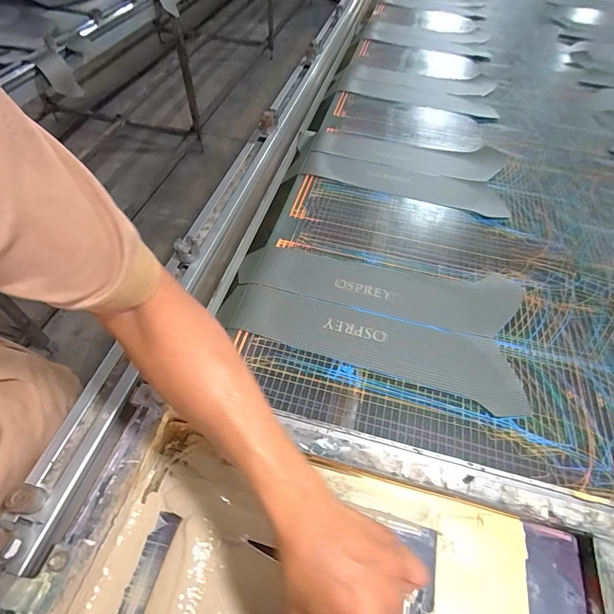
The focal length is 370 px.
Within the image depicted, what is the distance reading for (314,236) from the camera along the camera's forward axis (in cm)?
66.2

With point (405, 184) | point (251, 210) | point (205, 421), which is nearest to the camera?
point (205, 421)

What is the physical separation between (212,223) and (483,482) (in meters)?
0.56

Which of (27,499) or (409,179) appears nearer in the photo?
(27,499)

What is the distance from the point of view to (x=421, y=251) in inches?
25.70

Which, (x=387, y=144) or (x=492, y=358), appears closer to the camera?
(x=492, y=358)

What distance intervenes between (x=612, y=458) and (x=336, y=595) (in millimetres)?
410

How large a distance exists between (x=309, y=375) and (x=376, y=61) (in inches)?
42.05

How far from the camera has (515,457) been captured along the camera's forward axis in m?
0.45

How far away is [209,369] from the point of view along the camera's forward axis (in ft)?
0.95

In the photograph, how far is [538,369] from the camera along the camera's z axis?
51.7 centimetres

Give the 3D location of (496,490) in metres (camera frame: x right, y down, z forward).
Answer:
(0.206, 0.200, 0.401)

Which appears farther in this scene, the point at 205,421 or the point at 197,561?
the point at 197,561

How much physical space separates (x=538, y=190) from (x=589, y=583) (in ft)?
2.25

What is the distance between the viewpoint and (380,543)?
0.27 m

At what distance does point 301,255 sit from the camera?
2.058 ft

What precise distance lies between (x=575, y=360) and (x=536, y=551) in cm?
27.1

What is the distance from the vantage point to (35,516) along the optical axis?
1.203 feet

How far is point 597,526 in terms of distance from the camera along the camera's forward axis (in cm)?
38.5

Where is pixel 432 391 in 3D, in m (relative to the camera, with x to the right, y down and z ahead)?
(0.168, 0.114, 0.495)

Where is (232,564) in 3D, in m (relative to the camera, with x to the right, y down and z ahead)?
(-0.075, 0.260, 0.373)

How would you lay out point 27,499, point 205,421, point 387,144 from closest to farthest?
point 205,421, point 27,499, point 387,144

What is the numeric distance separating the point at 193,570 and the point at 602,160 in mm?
1123
